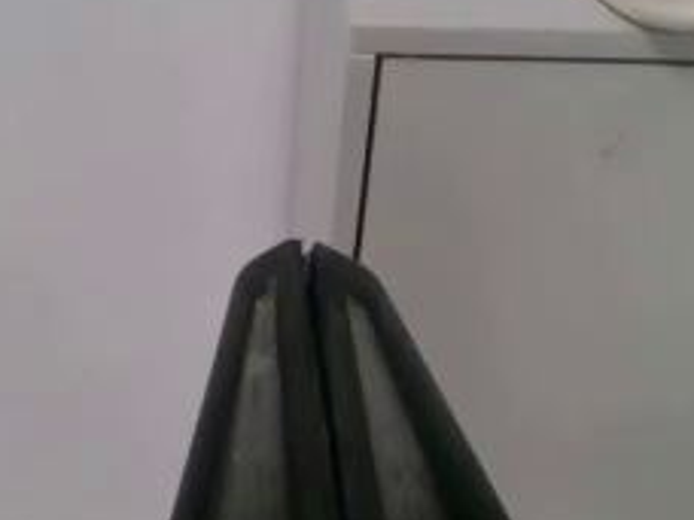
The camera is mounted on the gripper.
> Along the viewing direction, how far away is pixel (175, 56)?
A: 343 mm
B: 123 mm
C: 574 mm
D: 206 mm
C: 574 mm
> Tell me which of pixel (585, 354) and pixel (16, 229) is more distant from the lens.
A: pixel (585, 354)
B: pixel (16, 229)
B: pixel (16, 229)
> closer one? pixel (77, 86) / pixel (464, 123)
A: pixel (77, 86)
B: pixel (464, 123)
B: pixel (464, 123)
> how far apart pixel (77, 86) and pixel (485, 177)
A: 326 mm
B: 216 mm
A: 326 mm
> Looking at this photo, what's the depth of pixel (485, 177)?
A: 731 mm
B: 339 mm
B: 339 mm
> Give me the range from the camera to pixel (528, 241).
A: 212 mm
B: 358 mm
B: 358 mm
